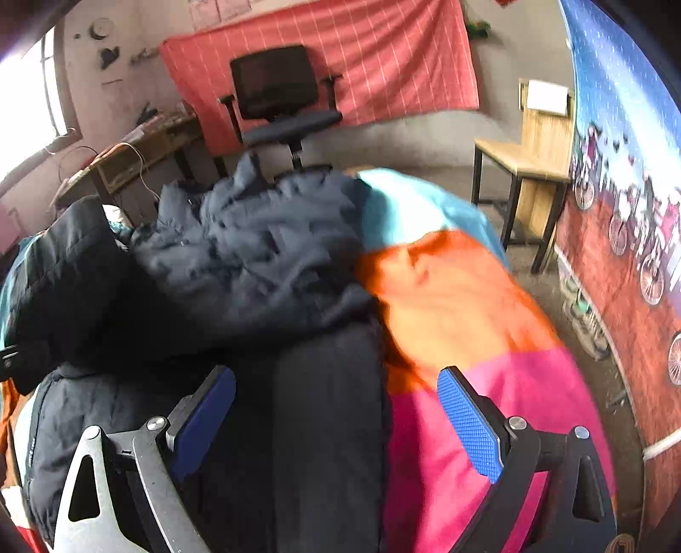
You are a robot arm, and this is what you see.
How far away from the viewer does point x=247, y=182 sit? 37.8 cm
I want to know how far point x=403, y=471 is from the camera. 13.3 cm
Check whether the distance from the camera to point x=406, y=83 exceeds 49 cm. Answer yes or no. yes
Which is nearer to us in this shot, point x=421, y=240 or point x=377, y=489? point x=377, y=489
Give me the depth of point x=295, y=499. 11.1 cm
